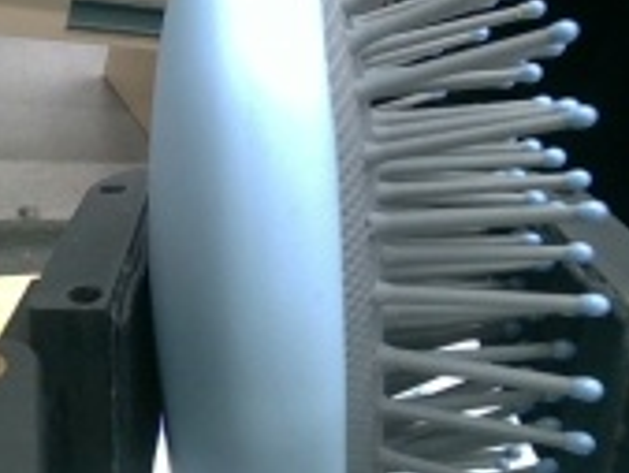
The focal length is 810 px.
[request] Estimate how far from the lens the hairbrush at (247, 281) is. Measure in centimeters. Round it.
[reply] 7 cm
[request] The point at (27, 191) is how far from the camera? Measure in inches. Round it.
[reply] 59 in
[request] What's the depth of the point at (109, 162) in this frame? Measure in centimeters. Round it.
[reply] 170 cm
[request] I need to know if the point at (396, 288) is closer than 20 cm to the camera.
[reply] yes
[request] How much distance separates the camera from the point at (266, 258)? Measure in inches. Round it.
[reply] 3 in
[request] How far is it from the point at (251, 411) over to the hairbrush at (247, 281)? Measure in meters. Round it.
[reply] 0.01 m
